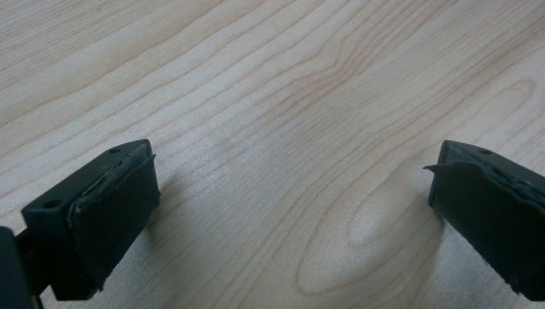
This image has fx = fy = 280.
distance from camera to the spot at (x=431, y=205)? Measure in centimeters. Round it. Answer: Roughly 9 cm
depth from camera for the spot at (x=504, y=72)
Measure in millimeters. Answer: Roughly 117 mm
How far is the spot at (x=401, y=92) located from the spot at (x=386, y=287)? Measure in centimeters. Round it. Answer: Roughly 7 cm
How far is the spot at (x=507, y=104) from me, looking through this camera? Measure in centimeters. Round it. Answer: Roughly 11 cm
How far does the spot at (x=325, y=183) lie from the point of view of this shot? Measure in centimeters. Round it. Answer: Roughly 10 cm
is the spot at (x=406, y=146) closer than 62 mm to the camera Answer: No
